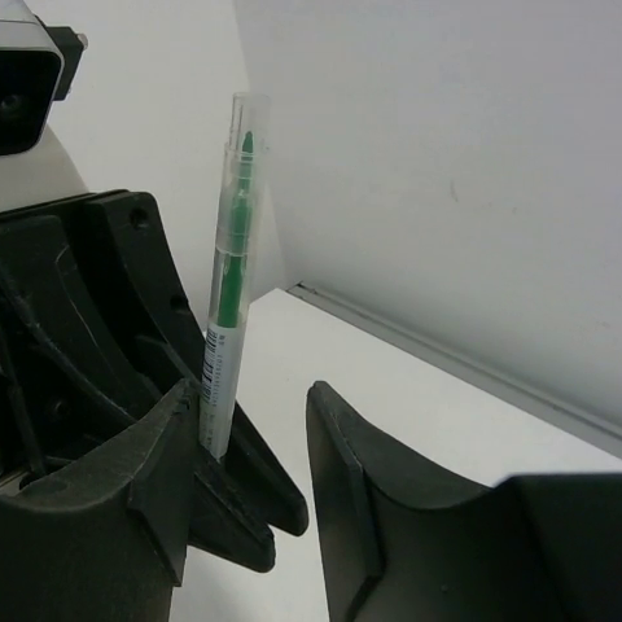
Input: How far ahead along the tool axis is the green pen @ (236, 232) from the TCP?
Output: Approx. 0.8 centimeters
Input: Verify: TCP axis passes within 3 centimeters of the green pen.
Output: No
